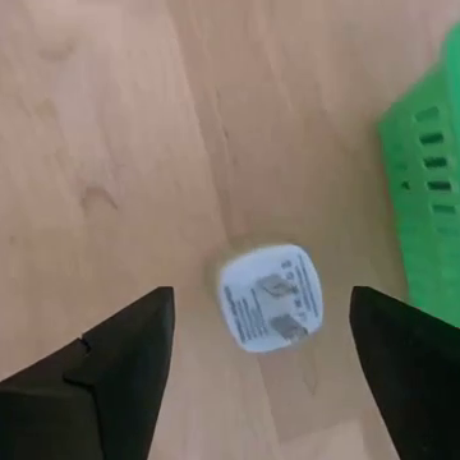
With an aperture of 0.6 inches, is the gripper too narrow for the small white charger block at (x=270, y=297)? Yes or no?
yes
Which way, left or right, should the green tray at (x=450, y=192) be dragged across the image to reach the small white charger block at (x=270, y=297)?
left
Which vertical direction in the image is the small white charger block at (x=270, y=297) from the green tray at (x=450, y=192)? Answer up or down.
down
